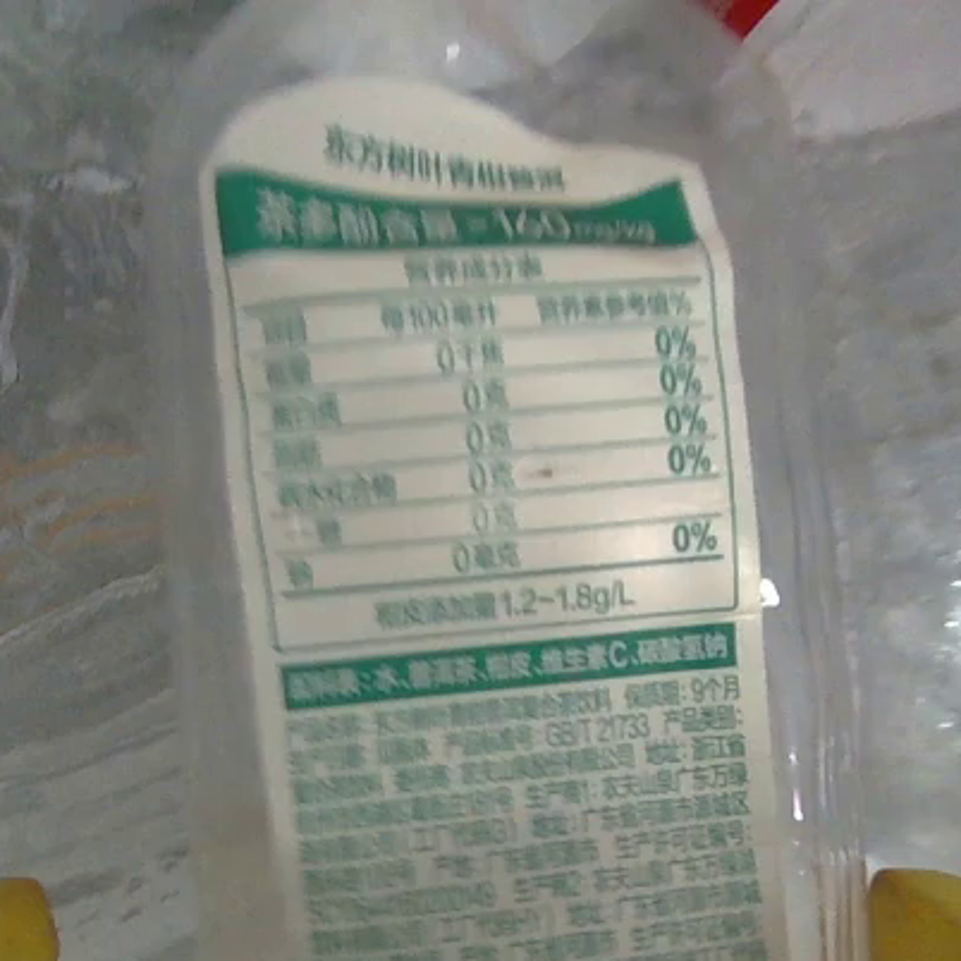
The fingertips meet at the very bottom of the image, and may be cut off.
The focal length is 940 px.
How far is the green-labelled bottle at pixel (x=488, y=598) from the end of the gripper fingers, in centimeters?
3.8
